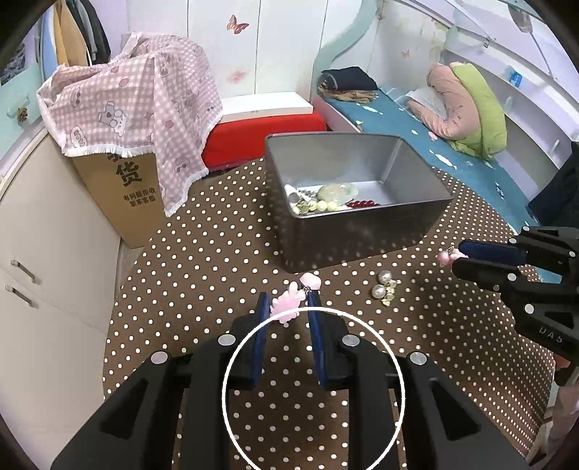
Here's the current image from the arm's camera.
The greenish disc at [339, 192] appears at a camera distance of 22.3 centimeters.
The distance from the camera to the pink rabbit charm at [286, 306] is 12.6 centimeters.
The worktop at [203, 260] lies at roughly 18.1 centimeters from the camera.
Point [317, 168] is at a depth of 21.3 centimeters.
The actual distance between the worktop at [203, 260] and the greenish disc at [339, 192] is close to 14.8 centimeters.
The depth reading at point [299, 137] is 17.9 centimeters.
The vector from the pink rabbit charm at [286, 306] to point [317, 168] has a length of 14.3 centimeters.
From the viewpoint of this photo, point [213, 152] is 110.3 centimeters away.
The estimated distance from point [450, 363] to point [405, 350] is 5.3 centimeters.
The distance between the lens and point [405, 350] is 14.7 centimeters.
